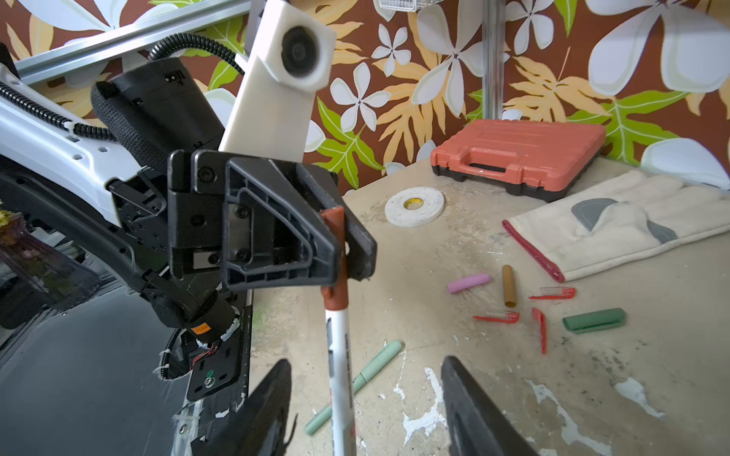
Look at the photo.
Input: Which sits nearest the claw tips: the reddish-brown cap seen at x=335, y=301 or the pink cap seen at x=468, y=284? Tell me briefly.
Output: The reddish-brown cap — that one's closer.
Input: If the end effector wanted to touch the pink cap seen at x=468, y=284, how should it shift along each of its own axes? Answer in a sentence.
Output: It's 14.2 cm to the right, 13.4 cm down and 22.1 cm forward.
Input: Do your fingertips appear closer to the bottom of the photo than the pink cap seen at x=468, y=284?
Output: Yes.
